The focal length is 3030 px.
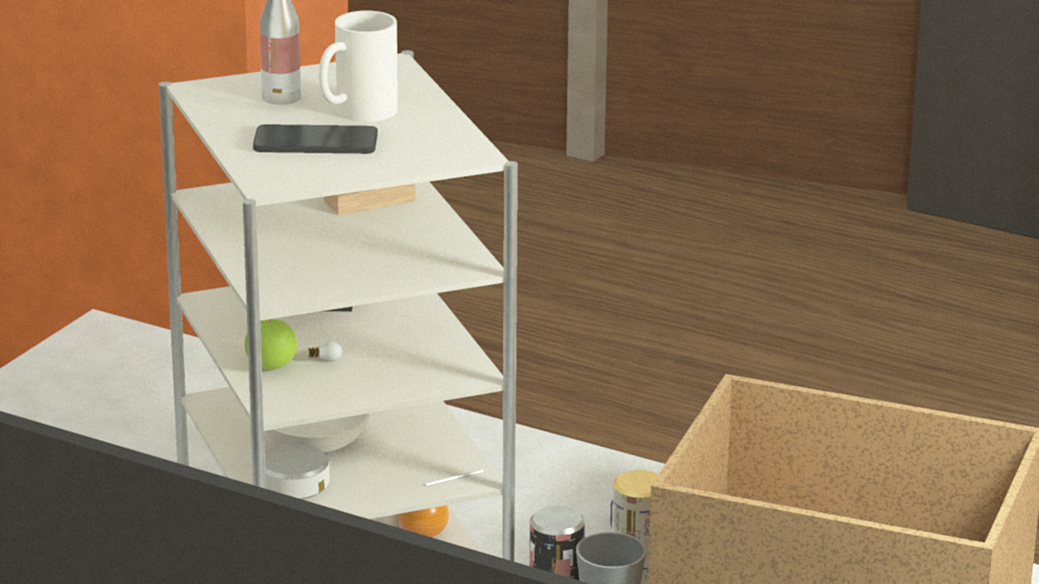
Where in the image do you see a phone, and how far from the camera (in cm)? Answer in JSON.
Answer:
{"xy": [315, 139], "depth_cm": 349.2}

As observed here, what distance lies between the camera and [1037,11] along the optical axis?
629.7 centimetres

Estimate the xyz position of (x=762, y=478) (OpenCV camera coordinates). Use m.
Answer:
(0.304, 0.233, 3.786)

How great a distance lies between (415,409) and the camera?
12.526 feet

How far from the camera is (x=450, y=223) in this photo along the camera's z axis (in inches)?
143.47

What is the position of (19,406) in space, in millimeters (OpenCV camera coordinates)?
(-681, 157, 4131)

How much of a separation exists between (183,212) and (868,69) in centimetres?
318.8

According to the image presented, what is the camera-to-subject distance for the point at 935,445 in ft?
12.078

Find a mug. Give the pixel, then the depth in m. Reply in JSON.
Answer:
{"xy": [363, 66], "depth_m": 3.531}

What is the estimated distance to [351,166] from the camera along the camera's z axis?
344.2 cm

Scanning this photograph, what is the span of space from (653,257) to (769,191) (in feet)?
1.437

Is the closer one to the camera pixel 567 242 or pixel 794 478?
pixel 794 478

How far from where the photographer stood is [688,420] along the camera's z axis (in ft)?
18.881

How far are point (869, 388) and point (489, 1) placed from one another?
57.76 inches

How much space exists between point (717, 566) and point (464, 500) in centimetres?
32.1

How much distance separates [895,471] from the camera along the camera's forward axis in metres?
3.716

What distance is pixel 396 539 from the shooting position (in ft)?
9.652

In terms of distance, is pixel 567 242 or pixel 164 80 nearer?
pixel 164 80

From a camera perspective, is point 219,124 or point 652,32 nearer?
point 219,124
